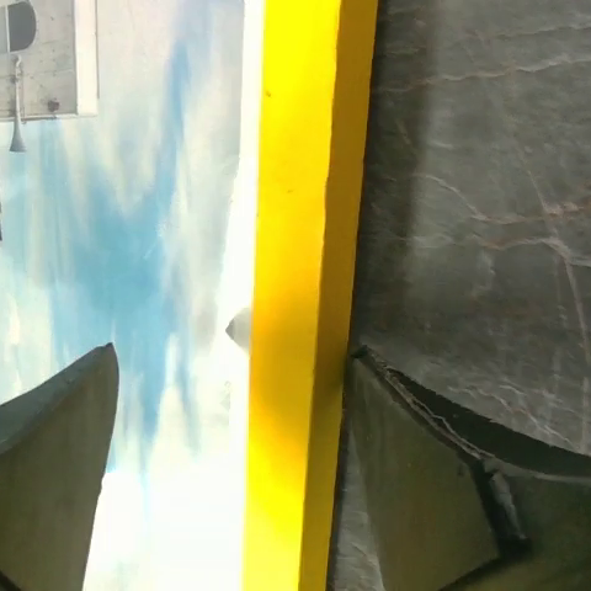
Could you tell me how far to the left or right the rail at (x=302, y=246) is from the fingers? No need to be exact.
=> 2 centimetres right.
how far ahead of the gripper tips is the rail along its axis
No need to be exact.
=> 2 centimetres.
